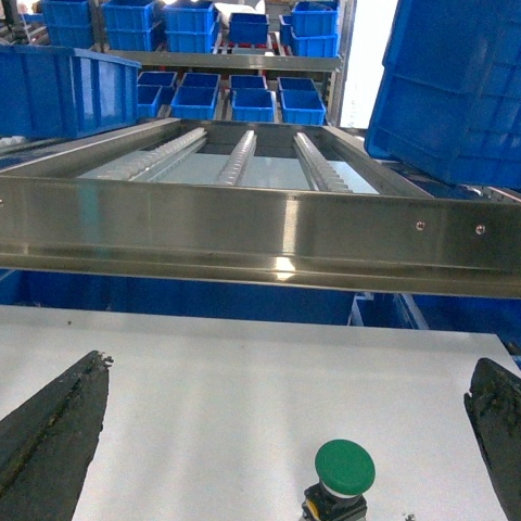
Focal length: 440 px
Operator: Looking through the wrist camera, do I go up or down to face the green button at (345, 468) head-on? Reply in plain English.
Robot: In image space, the end effector points at the green button at (345, 468) after moving down.
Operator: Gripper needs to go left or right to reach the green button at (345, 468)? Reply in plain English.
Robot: To line up with the green button at (345, 468), the gripper must shift right.
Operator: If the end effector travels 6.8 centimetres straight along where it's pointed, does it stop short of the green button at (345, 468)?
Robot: Yes.
